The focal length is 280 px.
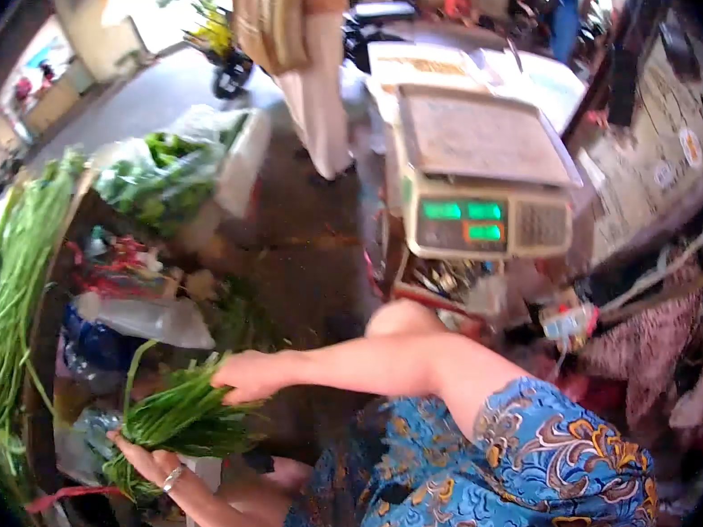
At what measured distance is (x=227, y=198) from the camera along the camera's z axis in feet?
2.71

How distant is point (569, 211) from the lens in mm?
377

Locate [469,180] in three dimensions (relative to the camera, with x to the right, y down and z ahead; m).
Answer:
(0.179, -0.126, 0.380)

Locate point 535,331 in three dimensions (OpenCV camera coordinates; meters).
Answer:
(0.482, 0.180, 0.592)

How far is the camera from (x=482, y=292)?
568 mm

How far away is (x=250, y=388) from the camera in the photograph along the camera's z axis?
0.34m

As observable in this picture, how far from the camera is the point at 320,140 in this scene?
2.973ft

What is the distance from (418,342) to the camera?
0.31 metres

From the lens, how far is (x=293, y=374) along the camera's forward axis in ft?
1.09

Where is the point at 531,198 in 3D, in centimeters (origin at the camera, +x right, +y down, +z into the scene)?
(29.6, -10.8, 37.6)

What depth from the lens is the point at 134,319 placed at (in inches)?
19.66

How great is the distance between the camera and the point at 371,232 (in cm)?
109.8
